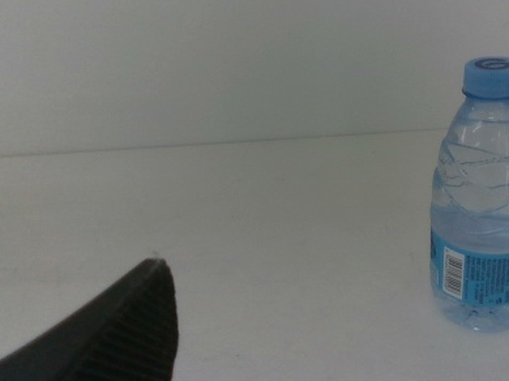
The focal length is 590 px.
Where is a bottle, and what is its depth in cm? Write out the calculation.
Pixel: (487, 197)
Edges: (487, 58), (487, 330)
Size in the image = 330 - 58 = 272 px
Actual size ≈ 16.5 cm
Distance = focal length * actual size / size in the image = 590 * 16.5 / 272 = 35.8 cm
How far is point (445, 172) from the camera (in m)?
0.345
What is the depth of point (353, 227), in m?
0.476
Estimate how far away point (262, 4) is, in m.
0.593
